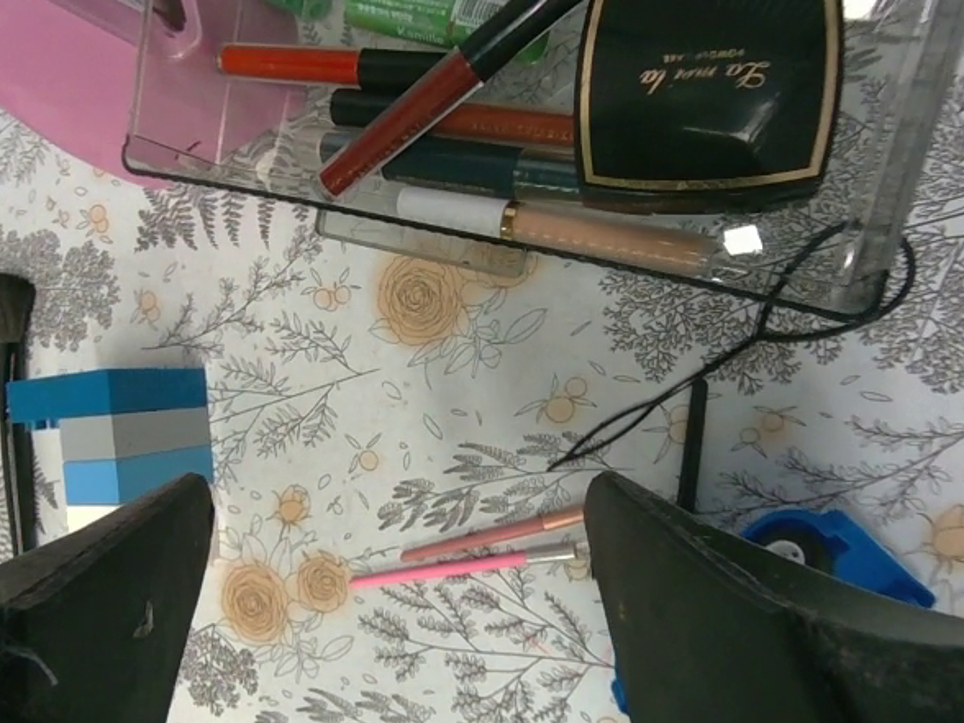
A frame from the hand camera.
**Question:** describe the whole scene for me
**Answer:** The camera looks down on a white surface printed with orange flowers and grey leaves, with two dark gripper fingers coming in from the bottom. A clear tray at the top holds lipstick-like tubes and a black case with gold trim. Around it are a thin black cord, some slim pink sticks, a blue, grey and white block-like object and a blue object at the lower right.

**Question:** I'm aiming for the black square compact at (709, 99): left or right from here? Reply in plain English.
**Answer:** With the gripper as reference, the black square compact at (709, 99) sits to the right.

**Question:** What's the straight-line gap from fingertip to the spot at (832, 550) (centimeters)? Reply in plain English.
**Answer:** The separation between the fingertips and the spot at (832, 550) measures 14.4cm.

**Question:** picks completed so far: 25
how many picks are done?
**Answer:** 25 picks have been completed so far.

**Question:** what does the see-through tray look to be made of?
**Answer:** clear plastic

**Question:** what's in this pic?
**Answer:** A wrist camera view of a table with a floral pattern, showing a clear tray of cosmetics, a few loose brushes or pencils, a striped block-like object and some blue items.

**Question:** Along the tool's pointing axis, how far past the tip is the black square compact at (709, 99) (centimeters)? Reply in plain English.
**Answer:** Along the gripper's pointing direction, the black square compact at (709, 99) lies ahead of the fingertips by 10.0cm.

